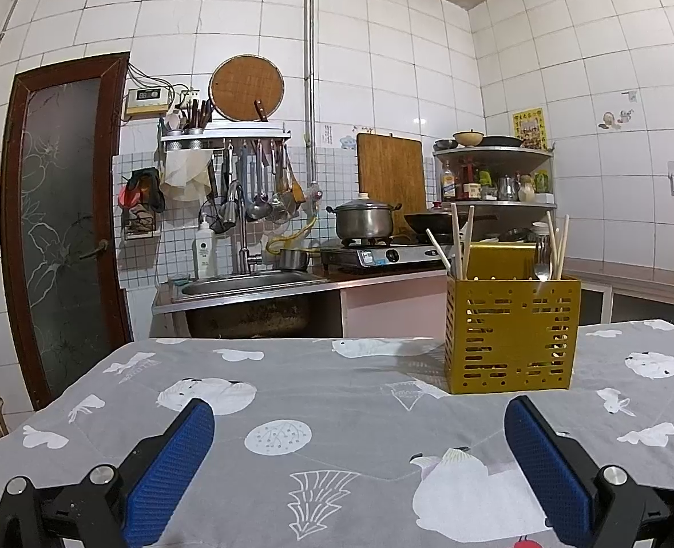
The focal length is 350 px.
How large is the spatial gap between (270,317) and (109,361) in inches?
28.55

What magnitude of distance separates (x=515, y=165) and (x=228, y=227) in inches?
67.13

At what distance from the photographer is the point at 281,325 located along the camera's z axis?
1.195 metres

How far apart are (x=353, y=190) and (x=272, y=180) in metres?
0.451

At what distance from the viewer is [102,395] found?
34.8cm

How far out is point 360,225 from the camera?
4.724 feet

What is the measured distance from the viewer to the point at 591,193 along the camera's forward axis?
159.5 cm

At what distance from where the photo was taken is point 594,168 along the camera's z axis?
1.551m

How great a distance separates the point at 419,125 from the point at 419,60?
0.483 m

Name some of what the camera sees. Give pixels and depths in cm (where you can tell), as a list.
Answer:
- frosted glass door (63, 224)
- lidded pot (363, 219): 143.5 cm
- wooden chopping board (390, 173): 189.2 cm
- gas stove (386, 256): 133.4 cm

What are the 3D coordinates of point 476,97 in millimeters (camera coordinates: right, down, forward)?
(986, -1301, 2199)

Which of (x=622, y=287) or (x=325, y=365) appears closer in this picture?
(x=325, y=365)

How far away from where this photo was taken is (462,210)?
78.62 inches

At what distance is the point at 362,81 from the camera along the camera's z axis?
1.796 metres

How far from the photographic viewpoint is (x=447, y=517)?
0.182 m

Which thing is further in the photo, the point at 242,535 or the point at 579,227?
the point at 579,227

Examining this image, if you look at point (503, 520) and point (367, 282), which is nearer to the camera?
point (503, 520)

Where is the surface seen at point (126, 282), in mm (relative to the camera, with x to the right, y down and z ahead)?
(-941, 21, 1383)
